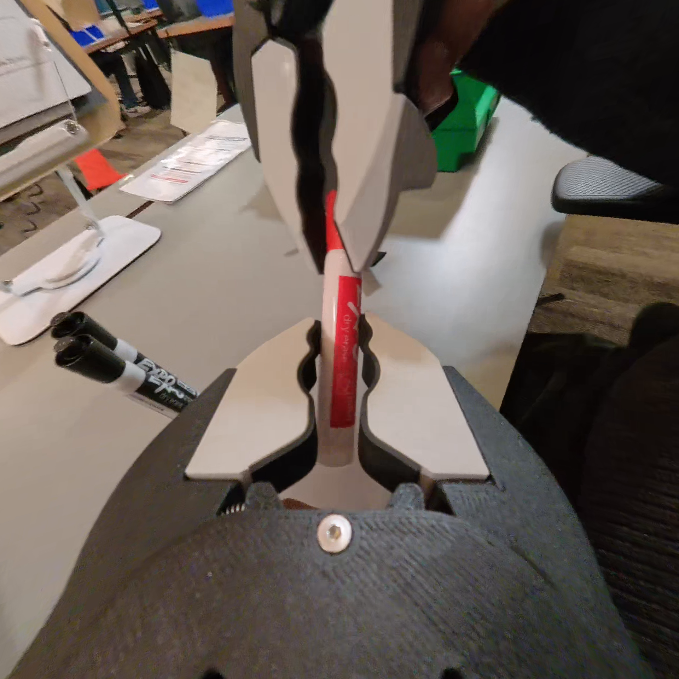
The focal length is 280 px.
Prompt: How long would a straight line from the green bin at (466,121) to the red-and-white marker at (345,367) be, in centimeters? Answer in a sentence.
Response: Between the green bin at (466,121) and the red-and-white marker at (345,367), the distance is 34.2 cm.

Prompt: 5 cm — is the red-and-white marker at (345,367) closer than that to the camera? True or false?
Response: False

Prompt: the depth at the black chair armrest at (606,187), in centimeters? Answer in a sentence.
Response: Looking through the camera, the black chair armrest at (606,187) is about 23.5 cm away.

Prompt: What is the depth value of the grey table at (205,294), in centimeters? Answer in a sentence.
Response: The camera depth at the grey table at (205,294) is 32.4 cm.

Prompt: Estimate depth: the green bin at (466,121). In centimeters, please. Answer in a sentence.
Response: Along the camera's viewing axis, the green bin at (466,121) is 31.2 cm out.

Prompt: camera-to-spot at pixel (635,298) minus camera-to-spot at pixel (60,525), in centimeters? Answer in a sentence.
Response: The front-to-back separation from the spot at pixel (60,525) back to the spot at pixel (635,298) is 77.8 cm.

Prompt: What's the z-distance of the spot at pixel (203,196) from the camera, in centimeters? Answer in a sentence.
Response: The spot at pixel (203,196) lies at roughly 46.6 cm from the camera.

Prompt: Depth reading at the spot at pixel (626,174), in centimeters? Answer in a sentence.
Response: From where the picture was taken, the spot at pixel (626,174) is about 23.8 cm away.

